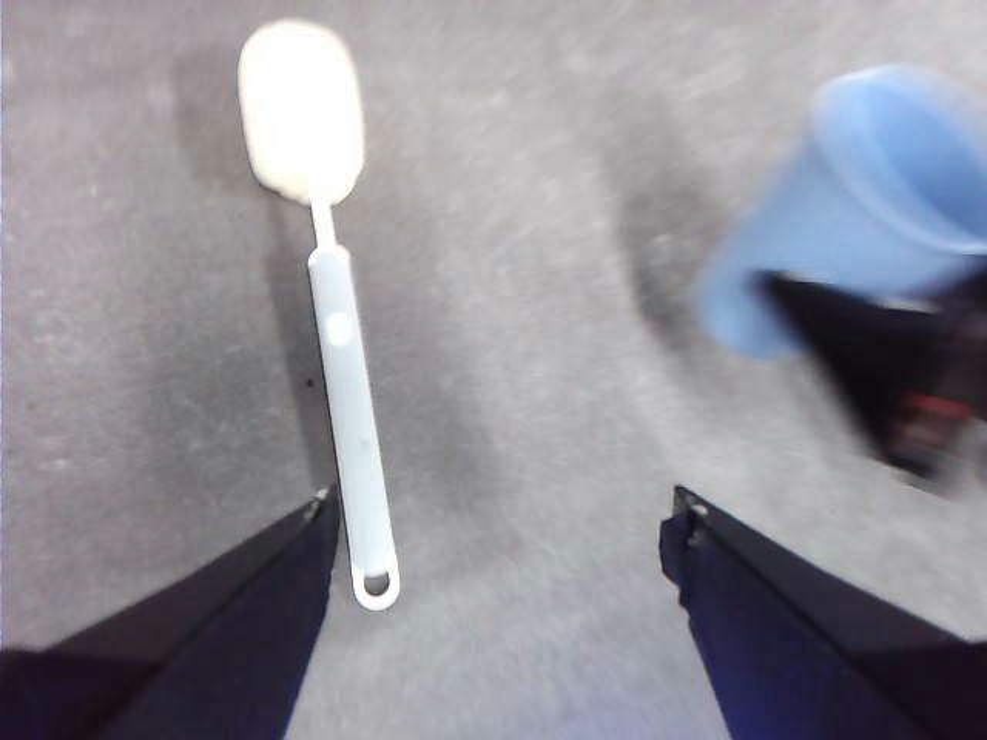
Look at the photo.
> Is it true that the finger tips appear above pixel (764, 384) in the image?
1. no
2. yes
1
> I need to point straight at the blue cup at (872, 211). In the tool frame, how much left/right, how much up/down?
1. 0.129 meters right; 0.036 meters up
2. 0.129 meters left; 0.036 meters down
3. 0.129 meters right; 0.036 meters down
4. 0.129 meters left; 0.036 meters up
1
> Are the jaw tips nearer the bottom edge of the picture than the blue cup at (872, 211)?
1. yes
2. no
1
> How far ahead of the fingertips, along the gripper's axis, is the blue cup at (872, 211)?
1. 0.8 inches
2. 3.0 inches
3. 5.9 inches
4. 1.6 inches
3
